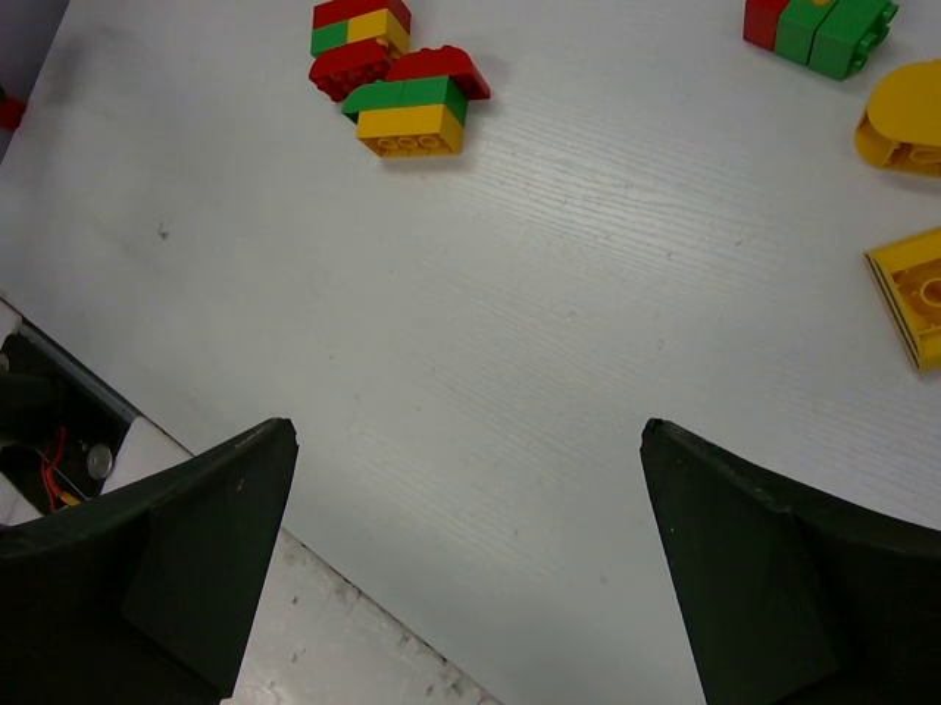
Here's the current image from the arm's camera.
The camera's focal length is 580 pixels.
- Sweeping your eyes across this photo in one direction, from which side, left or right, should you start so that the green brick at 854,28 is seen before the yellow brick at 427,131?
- right
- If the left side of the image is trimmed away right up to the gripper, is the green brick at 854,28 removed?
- no
